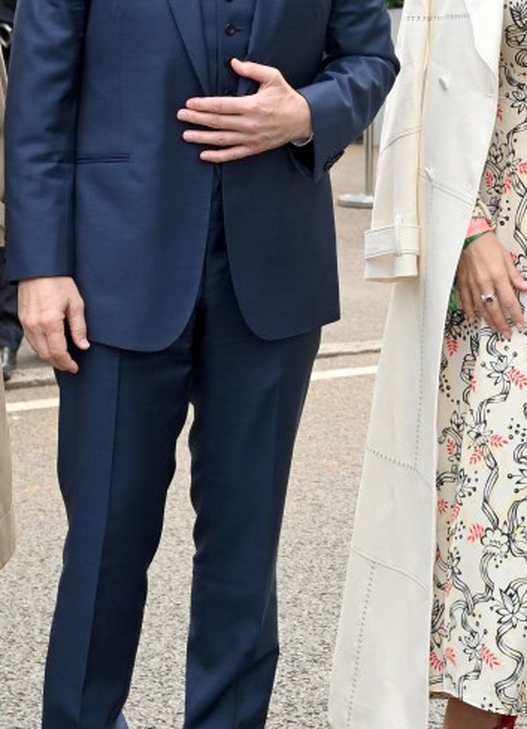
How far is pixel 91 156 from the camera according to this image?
311 centimetres

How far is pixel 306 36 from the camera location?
3.20 meters

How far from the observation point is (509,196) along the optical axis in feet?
10.9

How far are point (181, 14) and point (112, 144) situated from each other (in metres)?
0.25

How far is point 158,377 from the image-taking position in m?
3.18

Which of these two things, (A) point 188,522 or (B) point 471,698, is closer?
(B) point 471,698

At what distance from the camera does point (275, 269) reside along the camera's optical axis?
126 inches

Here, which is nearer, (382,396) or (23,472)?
(382,396)

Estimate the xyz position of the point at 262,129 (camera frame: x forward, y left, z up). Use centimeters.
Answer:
(307, 0, 40)

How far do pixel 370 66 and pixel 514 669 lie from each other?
1.14 m

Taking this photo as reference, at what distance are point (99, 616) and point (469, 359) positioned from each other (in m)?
0.83

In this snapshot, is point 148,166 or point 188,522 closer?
point 148,166

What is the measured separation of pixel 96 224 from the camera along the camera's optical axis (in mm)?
3112

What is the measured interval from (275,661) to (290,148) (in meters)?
0.98

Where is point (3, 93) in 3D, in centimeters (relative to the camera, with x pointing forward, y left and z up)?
(316, 45, 47)

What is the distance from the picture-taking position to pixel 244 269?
3.17 meters

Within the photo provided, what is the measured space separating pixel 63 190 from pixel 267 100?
379 millimetres

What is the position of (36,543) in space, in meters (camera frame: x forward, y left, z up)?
(5.33, 0.66, -0.52)

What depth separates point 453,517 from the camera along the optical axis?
3.39m

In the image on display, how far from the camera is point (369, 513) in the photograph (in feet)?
11.5

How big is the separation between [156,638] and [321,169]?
1.71 metres
